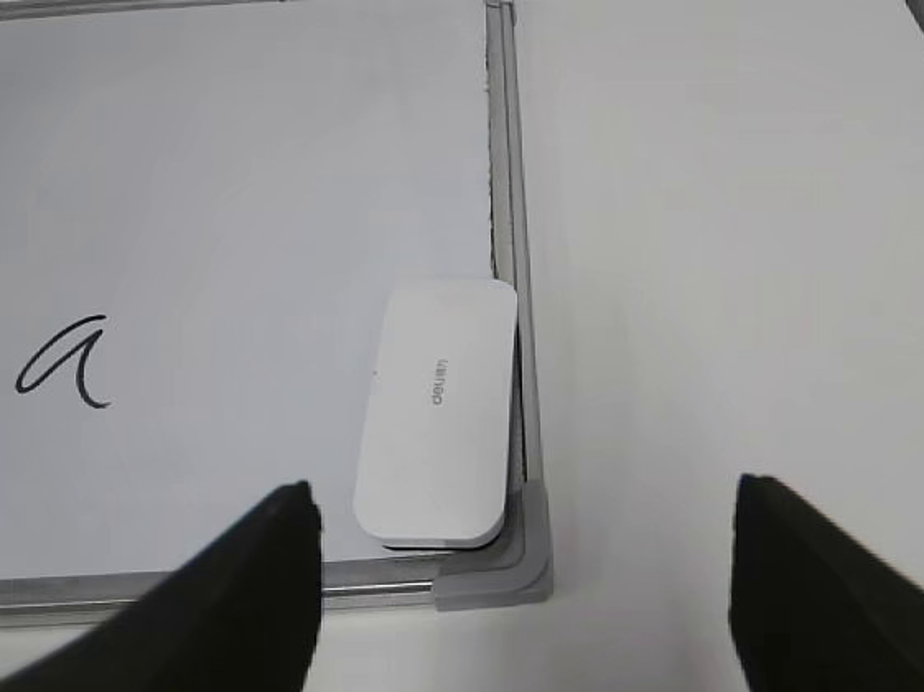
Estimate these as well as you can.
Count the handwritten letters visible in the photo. There is one handwritten letter.
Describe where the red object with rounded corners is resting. The object with rounded corners is white, not red, and it rests on the lower right part of the framed board.
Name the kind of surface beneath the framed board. A plain white tabletop
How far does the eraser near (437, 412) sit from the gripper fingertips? It's 227 millimeters.
